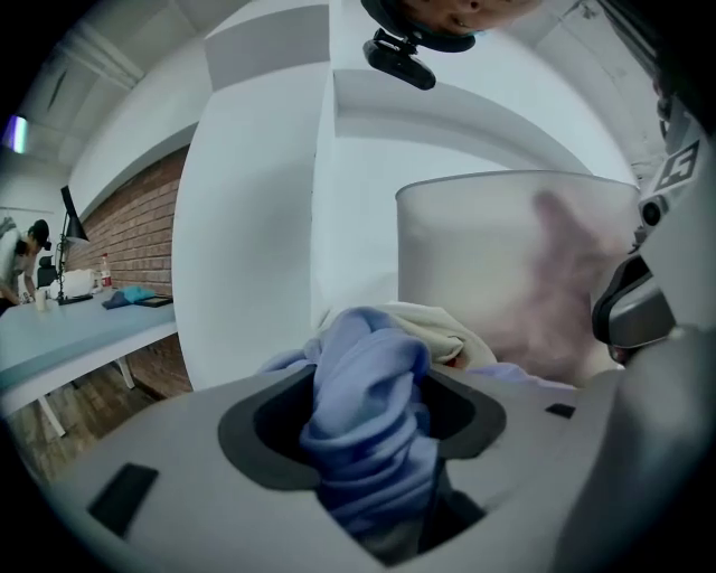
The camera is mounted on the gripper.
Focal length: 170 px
Tell me the distance between the camera and the spot at (244, 307). (in centimeters) A rough figure will do. Just the number.
31
Tell me the distance between the camera and the spot at (452, 166). (in centimeters) A rough figure will do. Just the number.
47
Tell me the distance between the camera and the spot at (261, 247). (in centimeters) A rough figure will do. Just the number.
30
Tell me the distance between the camera and the spot at (411, 226). (in centimeters) A rough figure will do. Just the number.
21
Tell me the distance between the camera and the spot at (311, 282). (in centimeters) A rough figure will do. Just the number.
31
Tell me the distance between the camera and the spot at (297, 255). (in centimeters) A rough figure will do. Just the number.
30
